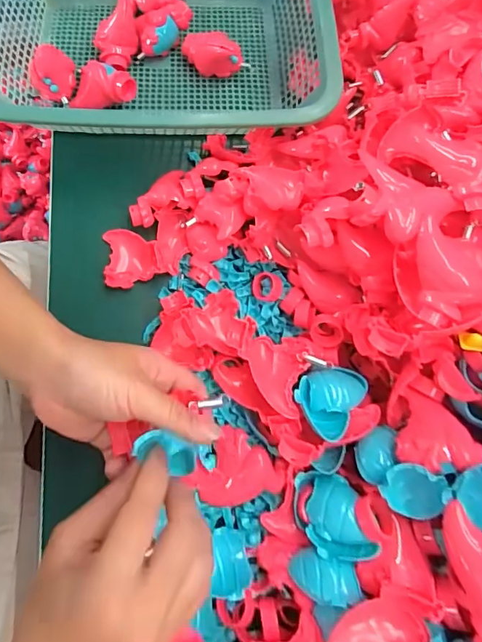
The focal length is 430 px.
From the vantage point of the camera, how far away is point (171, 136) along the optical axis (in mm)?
434

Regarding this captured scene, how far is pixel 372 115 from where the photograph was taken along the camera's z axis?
0.35m

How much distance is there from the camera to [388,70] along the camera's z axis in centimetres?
41.9

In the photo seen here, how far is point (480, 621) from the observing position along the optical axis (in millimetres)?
338

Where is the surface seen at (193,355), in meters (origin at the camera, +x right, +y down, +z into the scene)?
(-0.045, 0.021, 0.396)

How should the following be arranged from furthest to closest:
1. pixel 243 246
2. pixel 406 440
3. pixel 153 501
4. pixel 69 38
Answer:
pixel 69 38 → pixel 243 246 → pixel 406 440 → pixel 153 501

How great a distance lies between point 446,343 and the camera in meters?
0.36

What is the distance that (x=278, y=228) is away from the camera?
40.7 cm

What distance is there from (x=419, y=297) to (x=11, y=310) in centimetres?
28.1

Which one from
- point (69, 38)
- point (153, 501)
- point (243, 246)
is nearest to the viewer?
point (153, 501)

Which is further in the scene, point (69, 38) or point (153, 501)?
point (69, 38)

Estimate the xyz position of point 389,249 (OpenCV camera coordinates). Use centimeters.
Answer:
(10.9, -6.2, 35.3)

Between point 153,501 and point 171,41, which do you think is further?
point 171,41

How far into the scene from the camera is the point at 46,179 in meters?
0.81

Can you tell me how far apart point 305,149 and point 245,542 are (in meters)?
0.32

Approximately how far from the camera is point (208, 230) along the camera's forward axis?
1.312 feet

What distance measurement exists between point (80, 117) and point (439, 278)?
0.994ft

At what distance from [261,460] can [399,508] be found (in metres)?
0.09

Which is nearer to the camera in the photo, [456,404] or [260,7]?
[456,404]

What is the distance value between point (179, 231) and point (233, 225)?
0.226 feet

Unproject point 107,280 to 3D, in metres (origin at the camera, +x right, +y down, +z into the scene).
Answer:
(-0.128, -0.043, 0.403)

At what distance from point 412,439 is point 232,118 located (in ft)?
0.90

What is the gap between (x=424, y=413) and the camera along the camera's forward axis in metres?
0.37
